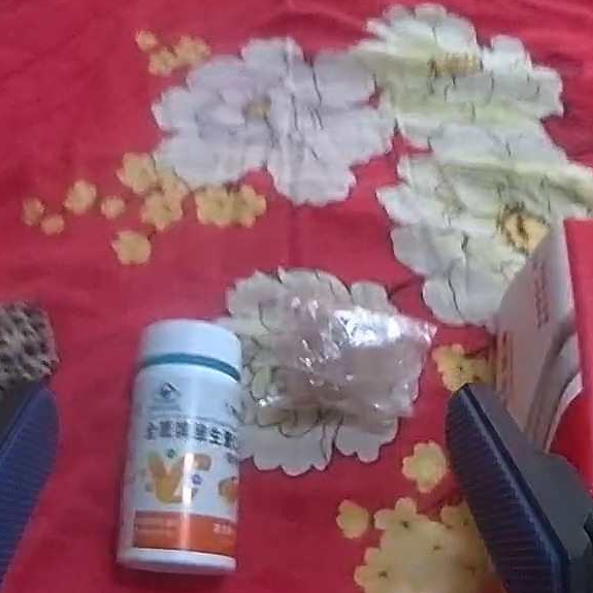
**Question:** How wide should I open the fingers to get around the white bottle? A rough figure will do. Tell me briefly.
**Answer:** Just about 0.05 metres.

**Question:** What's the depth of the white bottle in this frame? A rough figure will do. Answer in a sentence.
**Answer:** It's roughly 0.24 metres from the lens.

